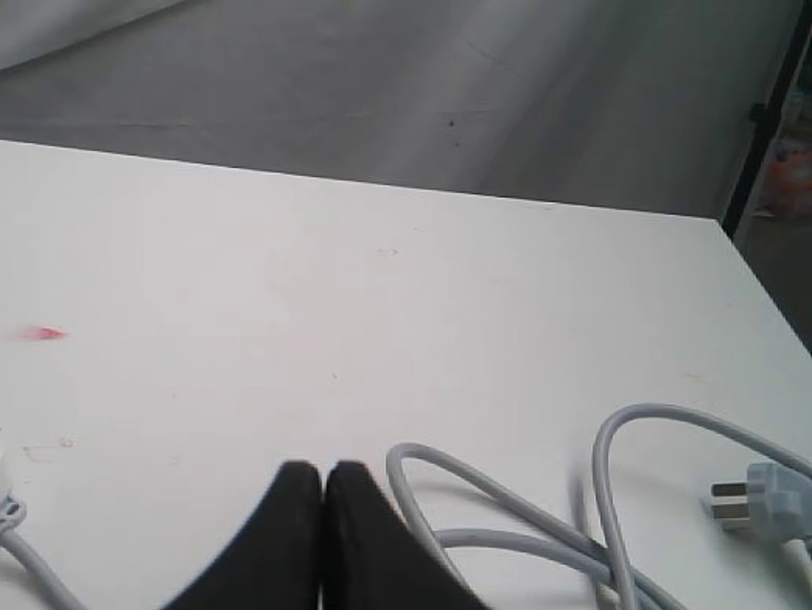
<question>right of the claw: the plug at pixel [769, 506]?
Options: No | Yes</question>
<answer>Yes</answer>
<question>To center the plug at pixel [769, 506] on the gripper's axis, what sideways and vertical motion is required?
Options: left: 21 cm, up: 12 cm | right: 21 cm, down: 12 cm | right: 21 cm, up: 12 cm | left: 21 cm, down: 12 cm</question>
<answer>right: 21 cm, down: 12 cm</answer>
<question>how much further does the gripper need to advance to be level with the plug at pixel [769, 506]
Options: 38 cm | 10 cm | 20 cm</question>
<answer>20 cm</answer>
